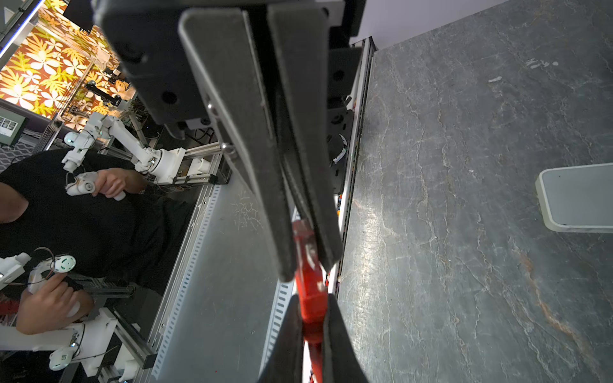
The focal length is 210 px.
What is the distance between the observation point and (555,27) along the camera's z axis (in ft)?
1.113

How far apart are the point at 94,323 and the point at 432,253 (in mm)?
1096

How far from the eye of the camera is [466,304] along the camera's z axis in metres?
0.282

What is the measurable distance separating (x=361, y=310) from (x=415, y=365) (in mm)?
90

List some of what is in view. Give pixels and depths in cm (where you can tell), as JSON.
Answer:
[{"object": "white box", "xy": [577, 198]}, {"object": "plug", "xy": [310, 299], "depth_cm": 7.8}]

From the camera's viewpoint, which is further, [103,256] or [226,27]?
[103,256]

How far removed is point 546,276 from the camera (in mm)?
252

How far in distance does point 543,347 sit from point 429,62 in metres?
0.455

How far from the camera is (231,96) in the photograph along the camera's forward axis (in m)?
0.062

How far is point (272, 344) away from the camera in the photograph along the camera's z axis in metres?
0.431

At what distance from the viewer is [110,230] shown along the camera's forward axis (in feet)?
2.771

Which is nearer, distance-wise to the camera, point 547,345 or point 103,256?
point 547,345

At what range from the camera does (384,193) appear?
39.8 centimetres

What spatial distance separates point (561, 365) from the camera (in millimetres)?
225

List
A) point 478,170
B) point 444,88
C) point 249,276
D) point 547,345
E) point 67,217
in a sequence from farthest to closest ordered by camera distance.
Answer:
point 67,217, point 249,276, point 444,88, point 478,170, point 547,345

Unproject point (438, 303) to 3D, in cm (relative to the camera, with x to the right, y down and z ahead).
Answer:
(17.8, 15.5, 29.8)

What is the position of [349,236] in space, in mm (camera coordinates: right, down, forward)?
(75, 92, 406)

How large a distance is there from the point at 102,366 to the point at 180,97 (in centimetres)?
112.6
